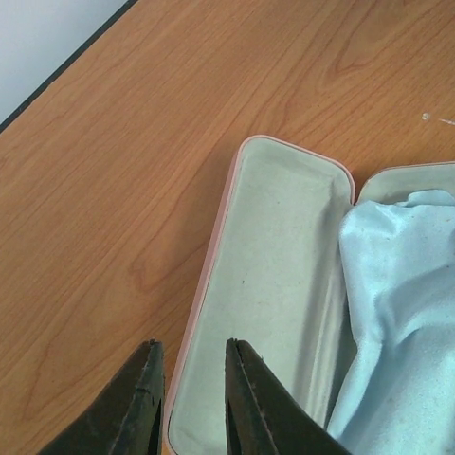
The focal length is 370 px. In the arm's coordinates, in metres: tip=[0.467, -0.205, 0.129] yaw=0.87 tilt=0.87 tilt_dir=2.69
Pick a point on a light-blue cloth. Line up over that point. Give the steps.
Light-blue cloth: at (417, 256)
Going straight down, the gripper lands at: (255, 375)
Offset right in the picture ≈ 0.084 m
Offset up in the picture ≈ 0.052 m
Picture right, in the arm's axes = (cos(yaw), sin(yaw)) = (cos(0.87), sin(0.87)) = (0.645, 0.764)
Picture up, in the arm's axes = (-sin(yaw), cos(yaw)) = (-0.764, 0.645)
Move = offset right · picture right + offset up · picture up = 0.084 · (0.645, 0.764) + 0.052 · (-0.764, 0.645) = (0.014, 0.098) m
Target = tip + move = (0.467, -0.205) + (0.014, 0.098) = (0.481, -0.107) m
Length of the move = √(0.014² + 0.098²) = 0.099 m
Lined up to begin with (within 0.02 m)? 0.099 ≥ 0.02, so no
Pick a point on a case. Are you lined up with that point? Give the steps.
Case: at (270, 291)
Going straight down, the gripper lands at: (255, 375)
Offset right in the picture ≈ 0.013 m
Offset up in the picture ≈ 0.041 m
Picture right, in the arm's axes = (cos(yaw), sin(yaw)) = (cos(0.87), sin(0.87)) = (0.645, 0.764)
Picture up, in the arm's axes = (-sin(yaw), cos(yaw)) = (-0.764, 0.645)
Move = offset right · picture right + offset up · picture up = 0.013 · (0.645, 0.764) + 0.041 · (-0.764, 0.645) = (-0.023, 0.036) m
Target = tip + move = (0.467, -0.205) + (-0.023, 0.036) = (0.444, -0.169) m
Length of the move = √((-0.023)² + 0.036²) = 0.043 m
Lined up (within 0.02 m)? 0.043 ≥ 0.02, so no
